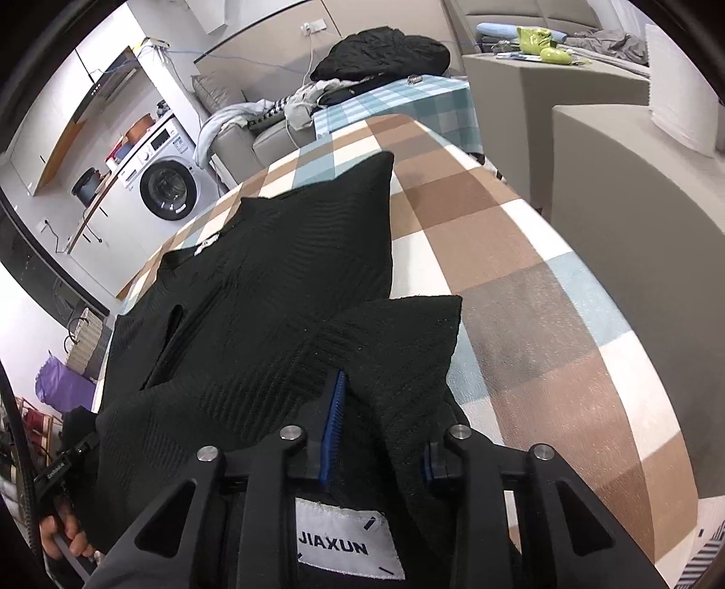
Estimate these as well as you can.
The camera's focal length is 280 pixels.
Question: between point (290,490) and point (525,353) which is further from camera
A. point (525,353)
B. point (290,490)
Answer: A. point (525,353)

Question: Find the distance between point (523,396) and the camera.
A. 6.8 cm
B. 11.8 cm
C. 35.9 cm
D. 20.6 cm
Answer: B. 11.8 cm

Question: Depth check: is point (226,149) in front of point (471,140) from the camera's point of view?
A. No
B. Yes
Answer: A. No

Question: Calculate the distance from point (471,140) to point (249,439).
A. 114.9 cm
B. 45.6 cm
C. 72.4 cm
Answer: A. 114.9 cm

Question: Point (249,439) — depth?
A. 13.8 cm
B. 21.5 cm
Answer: A. 13.8 cm

